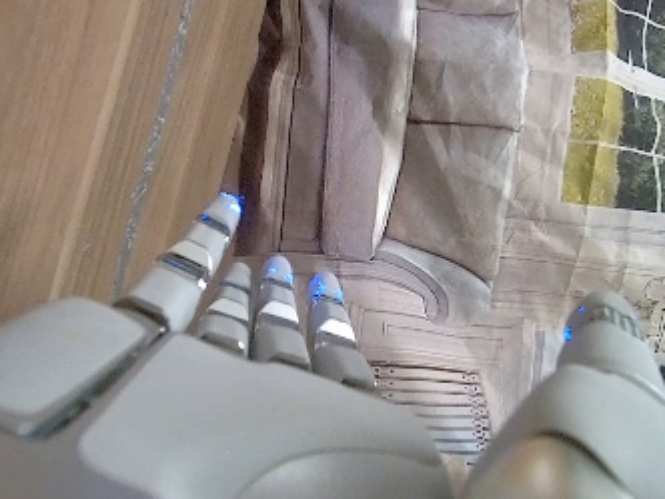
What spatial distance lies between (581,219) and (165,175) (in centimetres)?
50.6

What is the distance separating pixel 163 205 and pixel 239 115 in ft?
0.842

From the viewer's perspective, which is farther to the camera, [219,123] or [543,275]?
[543,275]

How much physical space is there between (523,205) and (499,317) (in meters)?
0.146

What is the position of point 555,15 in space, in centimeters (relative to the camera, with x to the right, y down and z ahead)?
(30.9, -29.8, 61.9)

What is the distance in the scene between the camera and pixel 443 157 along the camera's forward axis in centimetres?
60.3

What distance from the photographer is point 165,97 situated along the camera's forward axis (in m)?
0.345

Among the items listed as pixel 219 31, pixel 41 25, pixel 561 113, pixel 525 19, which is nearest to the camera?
pixel 41 25

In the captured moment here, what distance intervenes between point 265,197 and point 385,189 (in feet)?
0.535

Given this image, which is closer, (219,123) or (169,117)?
(169,117)

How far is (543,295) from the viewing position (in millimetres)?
608

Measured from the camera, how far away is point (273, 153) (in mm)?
583

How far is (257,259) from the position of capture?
22.45 inches

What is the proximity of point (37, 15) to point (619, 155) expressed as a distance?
2.074 ft

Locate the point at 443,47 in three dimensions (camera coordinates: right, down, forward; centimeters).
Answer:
(15.0, -25.1, 60.4)

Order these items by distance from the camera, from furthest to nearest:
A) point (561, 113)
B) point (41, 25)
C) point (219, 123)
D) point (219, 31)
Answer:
point (561, 113) → point (219, 123) → point (219, 31) → point (41, 25)

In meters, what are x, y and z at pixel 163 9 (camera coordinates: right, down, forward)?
(-0.115, -0.152, 0.308)

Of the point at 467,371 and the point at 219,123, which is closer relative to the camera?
the point at 219,123

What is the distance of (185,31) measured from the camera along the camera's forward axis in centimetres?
35.8

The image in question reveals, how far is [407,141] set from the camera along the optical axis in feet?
2.017

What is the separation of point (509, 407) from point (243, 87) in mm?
539

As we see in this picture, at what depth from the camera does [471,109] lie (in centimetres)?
59.1

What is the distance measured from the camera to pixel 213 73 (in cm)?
45.0
